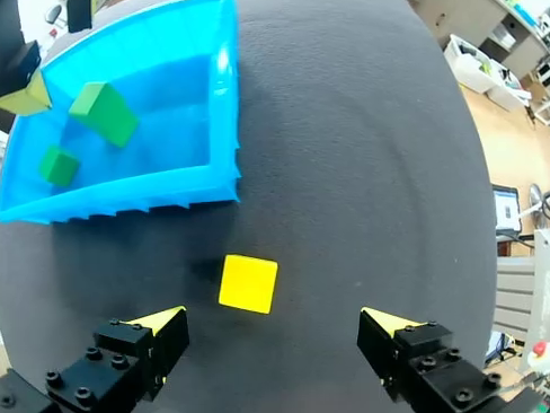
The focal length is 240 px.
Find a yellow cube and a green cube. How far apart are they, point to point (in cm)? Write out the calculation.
Yellow cube: pixel (250, 277), depth ~ 13.4 cm
Green cube: pixel (99, 107), depth ~ 11.9 cm
Difference across the image ~ 15.6 cm
Depth difference = 13.4 - 11.9 = 1.5 cm
Distance = sqrt(difference across the image**2 + depth difference**2) = sqrt(15.6**2 + 1.5**2) = 15.7 cm
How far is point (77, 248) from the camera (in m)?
0.17
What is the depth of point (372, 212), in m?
0.17
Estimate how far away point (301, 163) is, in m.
0.17
